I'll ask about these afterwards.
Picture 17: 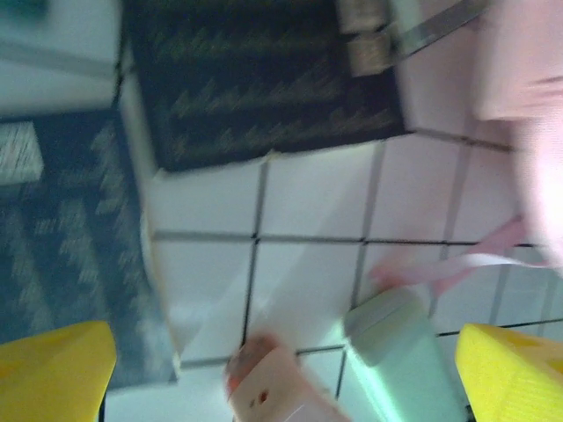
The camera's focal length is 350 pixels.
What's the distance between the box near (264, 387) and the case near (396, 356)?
About 11.3 cm, straight-line.
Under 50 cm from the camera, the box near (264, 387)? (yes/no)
yes
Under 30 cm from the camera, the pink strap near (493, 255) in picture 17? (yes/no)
no
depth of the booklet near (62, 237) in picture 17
Depth: 20.1 cm.
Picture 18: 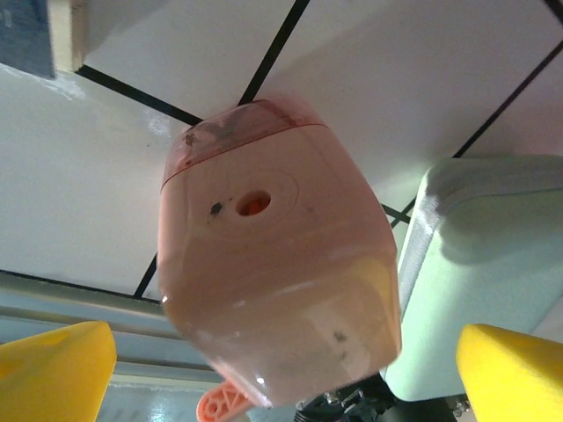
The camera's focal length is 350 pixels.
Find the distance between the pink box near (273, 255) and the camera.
Maybe 7.2 cm.
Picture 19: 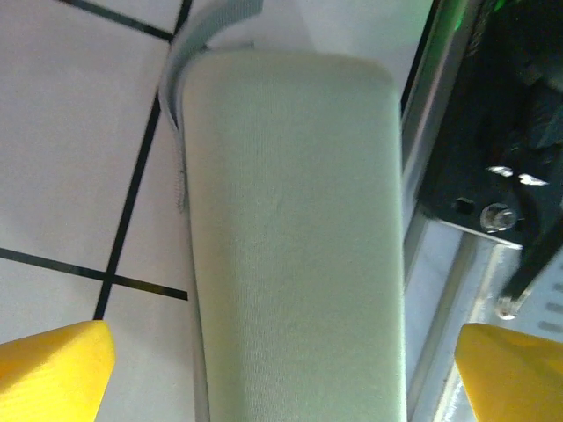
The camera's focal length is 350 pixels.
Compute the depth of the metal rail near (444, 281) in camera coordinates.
That's 17.2 cm.
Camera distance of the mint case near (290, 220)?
I'd say 10.5 cm.
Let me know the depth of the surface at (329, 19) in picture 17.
24.0 cm from the camera.
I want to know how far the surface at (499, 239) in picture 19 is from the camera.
16.6 cm or so.
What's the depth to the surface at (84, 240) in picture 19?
13.7 cm.
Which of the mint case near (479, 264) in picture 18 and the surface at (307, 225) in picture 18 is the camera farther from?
The mint case near (479, 264) in picture 18 is further.
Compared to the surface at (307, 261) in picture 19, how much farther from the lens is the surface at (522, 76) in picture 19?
Roughly 4.1 cm.
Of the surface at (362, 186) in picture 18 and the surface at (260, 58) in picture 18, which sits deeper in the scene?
The surface at (260, 58) in picture 18, I'd say.
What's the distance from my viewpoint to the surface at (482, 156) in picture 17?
Looks like 34.0 cm.
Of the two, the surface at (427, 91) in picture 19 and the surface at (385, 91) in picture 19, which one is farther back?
Farther: the surface at (427, 91) in picture 19
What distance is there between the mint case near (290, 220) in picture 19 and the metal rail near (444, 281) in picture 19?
My estimate is 10.8 cm.
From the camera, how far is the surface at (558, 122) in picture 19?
14.9 cm or so.
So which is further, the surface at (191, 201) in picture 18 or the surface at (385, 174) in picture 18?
The surface at (385, 174) in picture 18, by depth.
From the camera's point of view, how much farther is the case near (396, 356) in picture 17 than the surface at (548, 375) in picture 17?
It's 21.1 cm deeper.
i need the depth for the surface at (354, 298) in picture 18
Looks like 7.5 cm.
